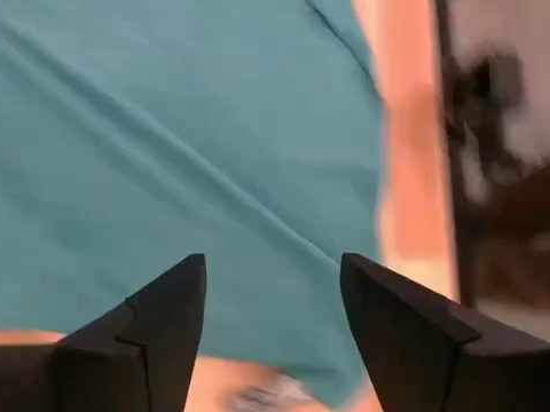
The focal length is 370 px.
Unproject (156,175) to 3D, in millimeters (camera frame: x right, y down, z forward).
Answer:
(-76, -19, 231)

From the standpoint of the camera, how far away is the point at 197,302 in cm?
9.0

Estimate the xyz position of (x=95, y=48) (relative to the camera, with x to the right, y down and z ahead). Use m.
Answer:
(-0.117, -0.103, 0.232)

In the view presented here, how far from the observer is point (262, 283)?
0.242m

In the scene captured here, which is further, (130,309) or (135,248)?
(135,248)

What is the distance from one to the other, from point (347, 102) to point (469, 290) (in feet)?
0.542

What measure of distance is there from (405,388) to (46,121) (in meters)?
0.236

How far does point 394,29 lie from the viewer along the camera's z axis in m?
0.301

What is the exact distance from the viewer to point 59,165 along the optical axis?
21.6 centimetres

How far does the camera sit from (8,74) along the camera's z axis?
0.706 ft

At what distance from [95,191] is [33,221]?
39mm

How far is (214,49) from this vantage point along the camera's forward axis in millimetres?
255

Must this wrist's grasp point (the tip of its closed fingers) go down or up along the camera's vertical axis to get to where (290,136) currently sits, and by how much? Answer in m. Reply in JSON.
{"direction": "up", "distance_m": 0.068}

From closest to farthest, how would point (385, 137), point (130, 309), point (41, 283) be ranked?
point (130, 309), point (41, 283), point (385, 137)

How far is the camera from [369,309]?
9.0 centimetres

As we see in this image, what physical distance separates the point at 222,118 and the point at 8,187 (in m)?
0.139

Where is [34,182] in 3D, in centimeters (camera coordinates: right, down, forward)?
(-14.5, -1.4, 21.1)

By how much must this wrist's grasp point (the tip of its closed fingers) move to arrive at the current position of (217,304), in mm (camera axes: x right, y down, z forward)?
(-38, 43, 122)

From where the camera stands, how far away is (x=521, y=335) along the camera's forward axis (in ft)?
0.214

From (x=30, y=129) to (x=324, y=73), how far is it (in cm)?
20.3

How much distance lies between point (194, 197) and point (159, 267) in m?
0.049

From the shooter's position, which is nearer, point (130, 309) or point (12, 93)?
point (130, 309)

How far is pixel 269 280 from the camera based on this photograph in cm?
24.3

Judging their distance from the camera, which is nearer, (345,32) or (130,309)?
(130,309)

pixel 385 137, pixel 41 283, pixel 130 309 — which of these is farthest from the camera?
pixel 385 137

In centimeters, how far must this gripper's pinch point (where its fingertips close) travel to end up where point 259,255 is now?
13.4

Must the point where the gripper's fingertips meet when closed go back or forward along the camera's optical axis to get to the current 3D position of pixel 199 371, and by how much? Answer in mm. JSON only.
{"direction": "forward", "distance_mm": 113}
